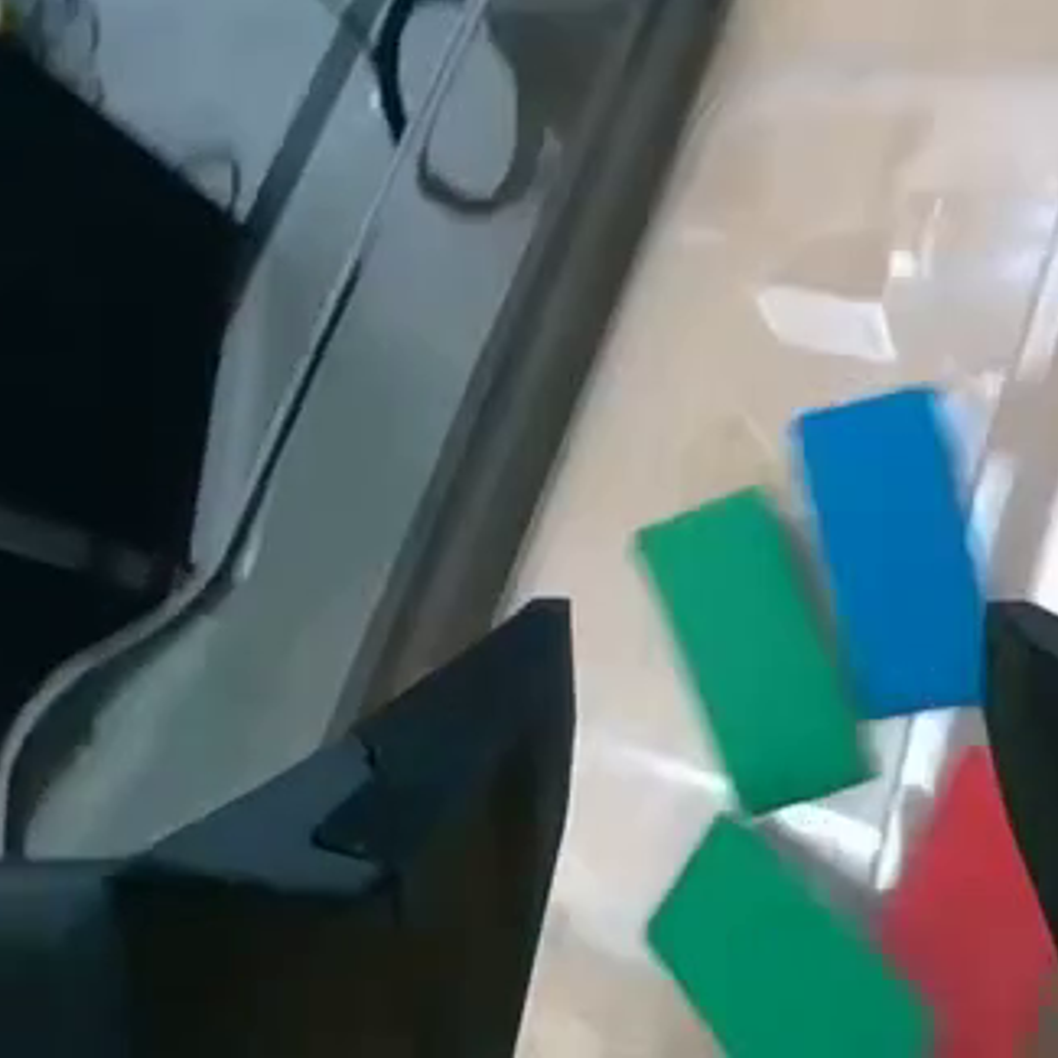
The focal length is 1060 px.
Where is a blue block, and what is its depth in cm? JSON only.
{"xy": [874, 444], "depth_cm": 21.5}
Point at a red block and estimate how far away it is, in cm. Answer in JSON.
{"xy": [958, 926], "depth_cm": 19.4}
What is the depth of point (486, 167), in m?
0.28
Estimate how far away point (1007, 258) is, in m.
0.25
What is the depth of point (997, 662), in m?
0.10
